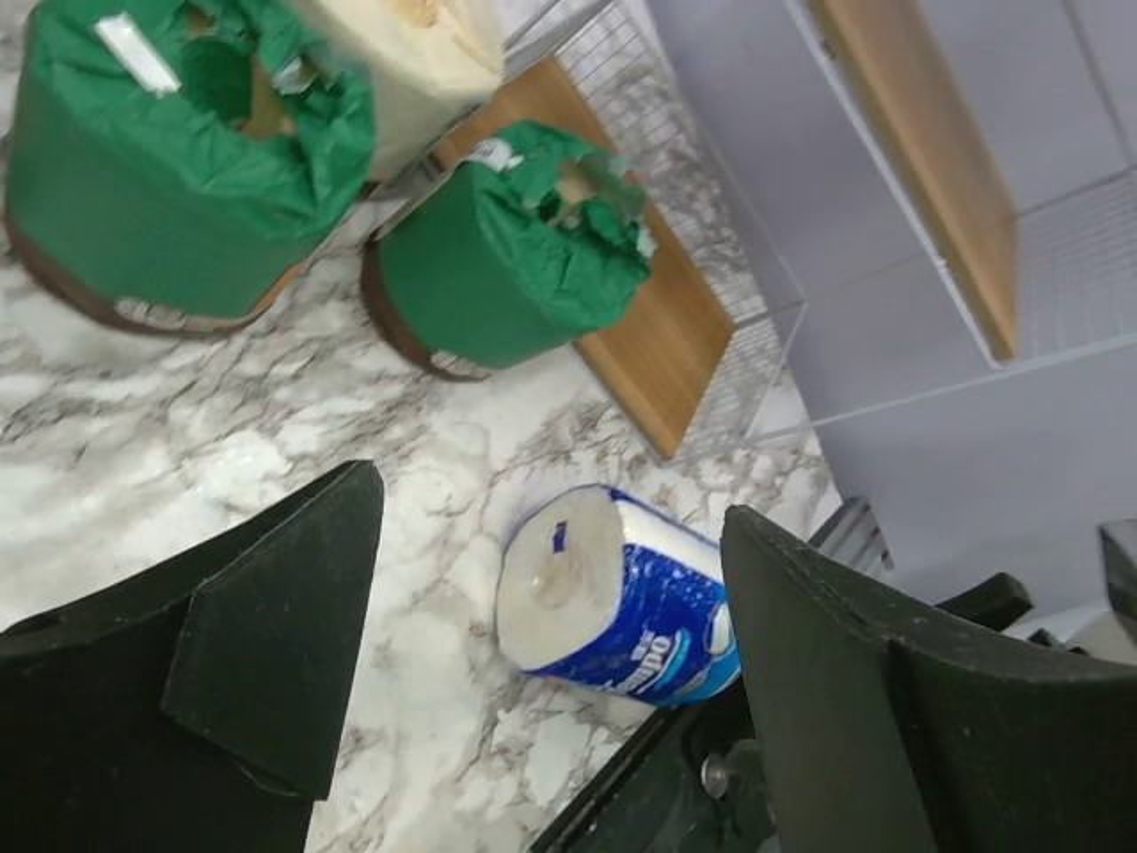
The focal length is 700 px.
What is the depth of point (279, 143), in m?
0.256
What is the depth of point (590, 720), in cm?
44.6
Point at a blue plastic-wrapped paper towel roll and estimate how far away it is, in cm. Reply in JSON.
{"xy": [610, 594], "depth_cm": 34.4}
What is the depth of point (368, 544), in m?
0.141
